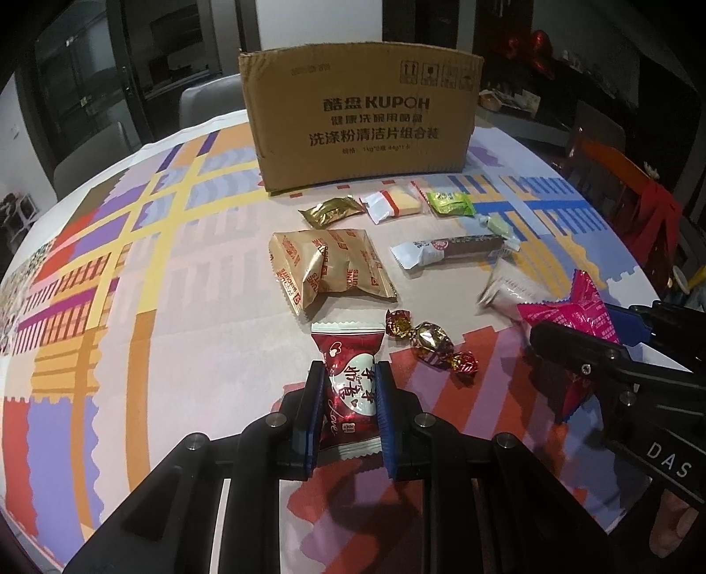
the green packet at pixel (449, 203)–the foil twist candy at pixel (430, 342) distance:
151 millimeters
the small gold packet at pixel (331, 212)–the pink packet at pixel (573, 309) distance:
196 millimeters
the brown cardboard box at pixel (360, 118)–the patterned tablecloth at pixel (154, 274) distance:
242 millimeters
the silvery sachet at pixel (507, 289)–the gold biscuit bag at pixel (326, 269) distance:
120 millimeters
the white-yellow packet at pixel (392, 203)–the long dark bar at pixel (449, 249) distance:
73 millimeters
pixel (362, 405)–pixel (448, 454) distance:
47 millimeters
